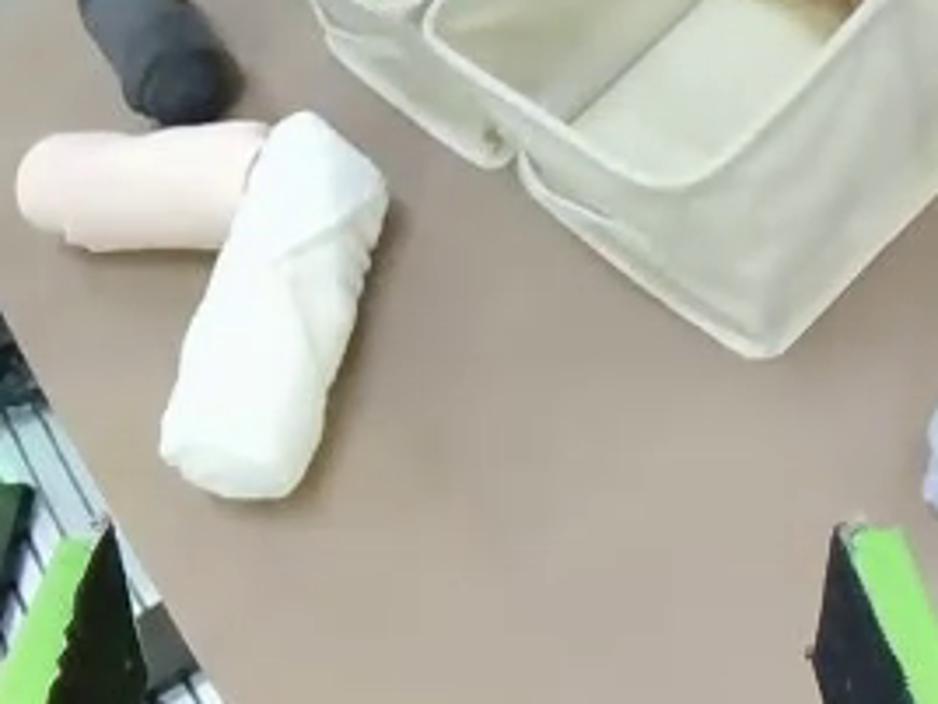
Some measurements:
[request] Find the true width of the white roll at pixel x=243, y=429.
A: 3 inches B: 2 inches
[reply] A
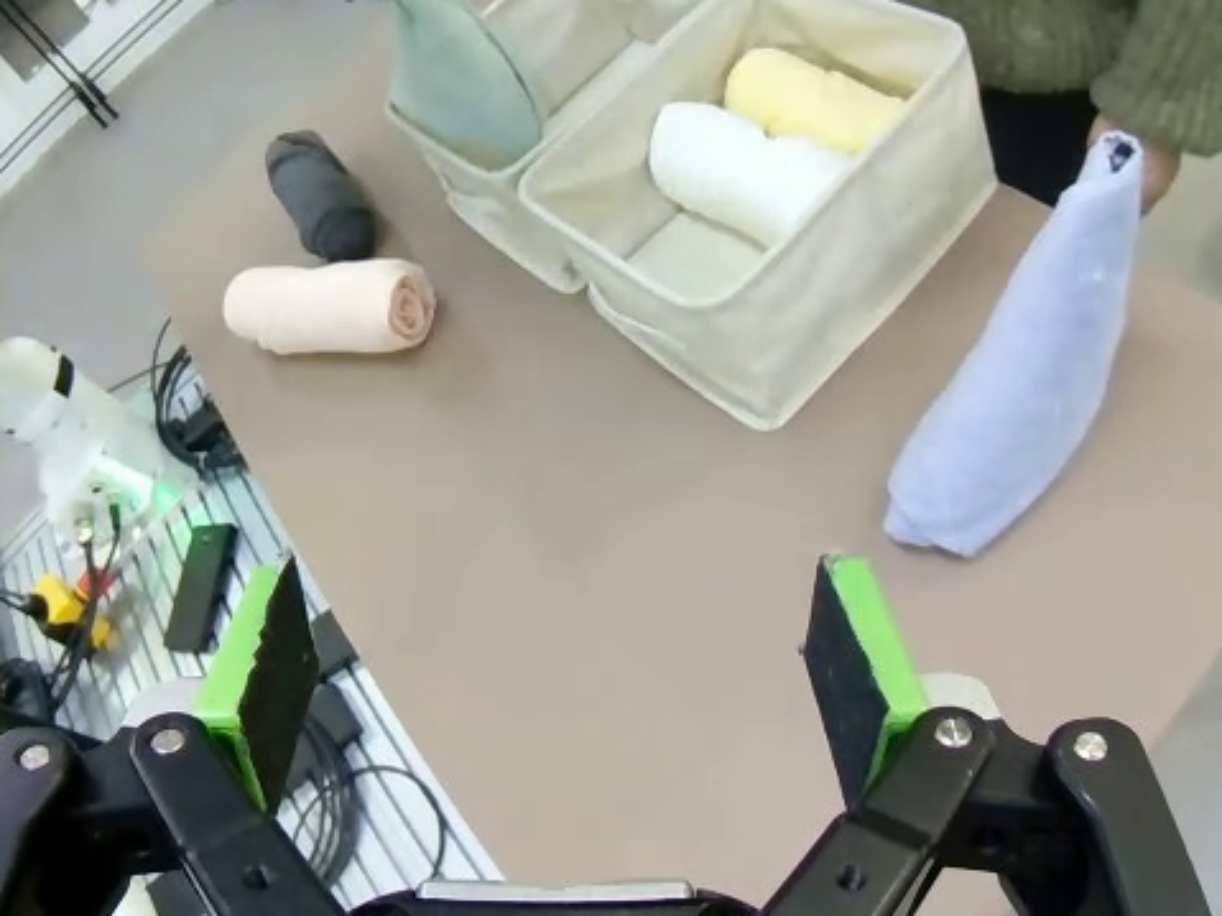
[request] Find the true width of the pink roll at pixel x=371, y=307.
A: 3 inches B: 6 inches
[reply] A
